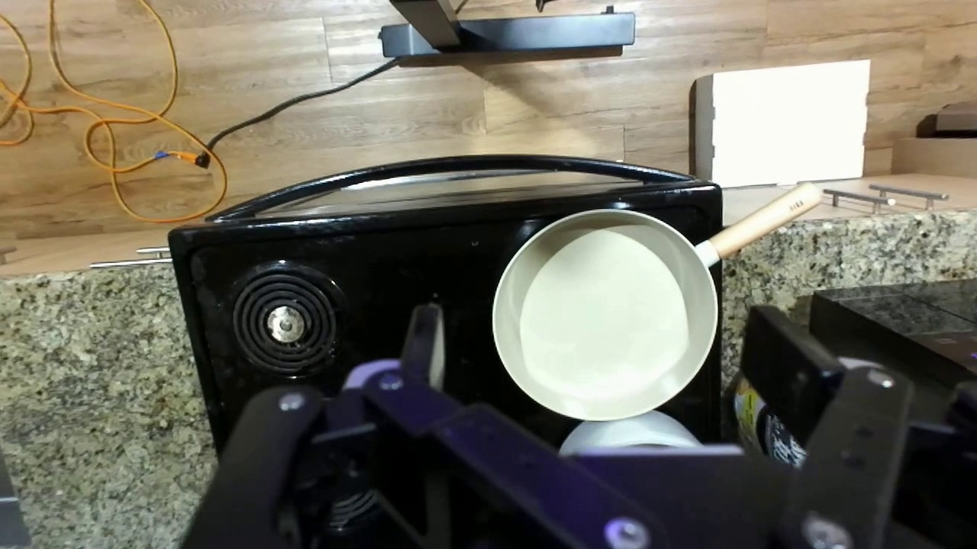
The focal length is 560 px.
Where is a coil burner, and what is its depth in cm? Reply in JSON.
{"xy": [286, 324], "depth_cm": 78.5}
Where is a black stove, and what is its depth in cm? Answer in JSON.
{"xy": [411, 258], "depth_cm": 76.8}
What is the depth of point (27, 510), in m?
0.93
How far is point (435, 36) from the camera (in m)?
1.31
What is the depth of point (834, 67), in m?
1.40
